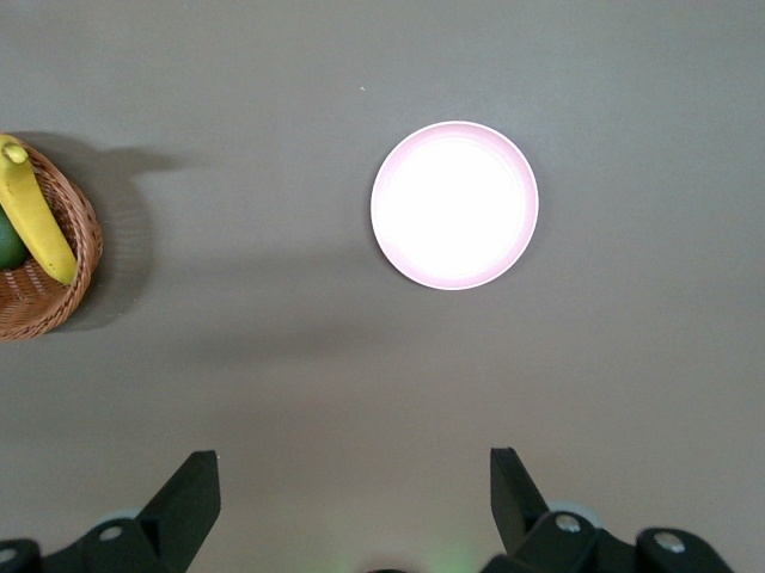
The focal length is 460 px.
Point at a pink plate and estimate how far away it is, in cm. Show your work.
Position in the image: (454, 205)
Opposite edges: (371, 205), (538, 205)
Size in pixels = 538 − 371 = 167 px
Physical size ≈ 19.9 cm
Depth = focal length × physical size / size in pixels = 460 × 19.9 / 167 = 54.8 cm
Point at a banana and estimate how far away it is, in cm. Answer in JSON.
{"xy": [36, 221], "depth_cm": 51.3}
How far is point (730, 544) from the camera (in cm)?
66.3
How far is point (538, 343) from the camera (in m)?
0.601
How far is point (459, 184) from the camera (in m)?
0.553
